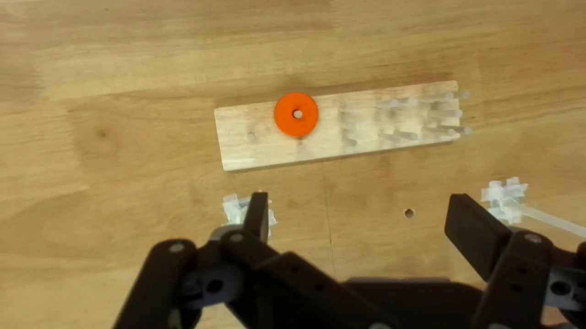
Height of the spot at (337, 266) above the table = 0cm
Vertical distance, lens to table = 30cm
